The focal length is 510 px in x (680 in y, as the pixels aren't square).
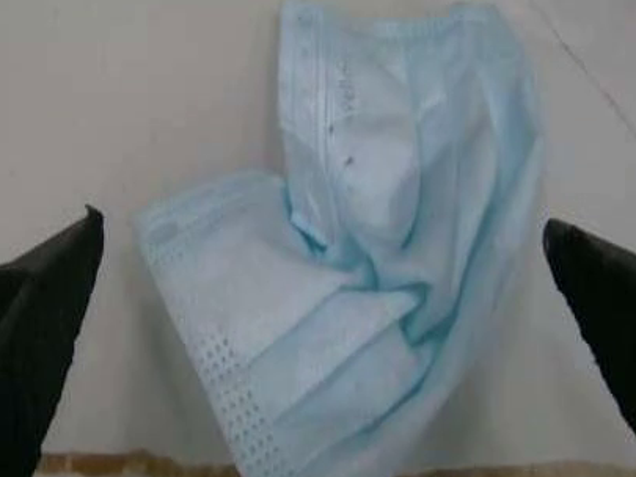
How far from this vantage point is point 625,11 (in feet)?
0.693

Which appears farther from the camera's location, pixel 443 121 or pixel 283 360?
pixel 443 121

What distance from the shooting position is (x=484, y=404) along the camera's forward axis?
0.134 meters

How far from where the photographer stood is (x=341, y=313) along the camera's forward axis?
12.0 centimetres

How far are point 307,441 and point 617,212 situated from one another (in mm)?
116

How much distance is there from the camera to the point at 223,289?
12.0 cm

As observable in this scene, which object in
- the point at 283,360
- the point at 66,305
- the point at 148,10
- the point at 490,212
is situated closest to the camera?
the point at 66,305

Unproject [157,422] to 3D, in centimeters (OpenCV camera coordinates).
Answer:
(-3.9, 3.3, 12.0)

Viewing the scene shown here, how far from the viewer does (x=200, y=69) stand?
170mm

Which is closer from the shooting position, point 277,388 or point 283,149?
point 277,388

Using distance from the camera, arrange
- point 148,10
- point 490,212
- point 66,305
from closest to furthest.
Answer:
point 66,305, point 490,212, point 148,10

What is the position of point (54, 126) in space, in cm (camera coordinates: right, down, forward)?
(-8.3, -2.6, 15.2)

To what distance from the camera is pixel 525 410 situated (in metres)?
0.134

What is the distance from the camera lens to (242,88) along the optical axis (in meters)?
0.168

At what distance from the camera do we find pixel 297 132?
0.161 meters

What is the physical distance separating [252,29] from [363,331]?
10.2 cm

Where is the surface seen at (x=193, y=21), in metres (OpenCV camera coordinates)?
(-0.045, -0.059, 0.180)

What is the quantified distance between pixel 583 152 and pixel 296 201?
0.323 feet

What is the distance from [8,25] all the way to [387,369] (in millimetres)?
156

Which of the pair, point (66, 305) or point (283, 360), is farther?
point (283, 360)

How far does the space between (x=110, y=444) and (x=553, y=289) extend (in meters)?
0.123

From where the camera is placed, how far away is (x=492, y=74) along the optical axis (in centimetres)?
18.3
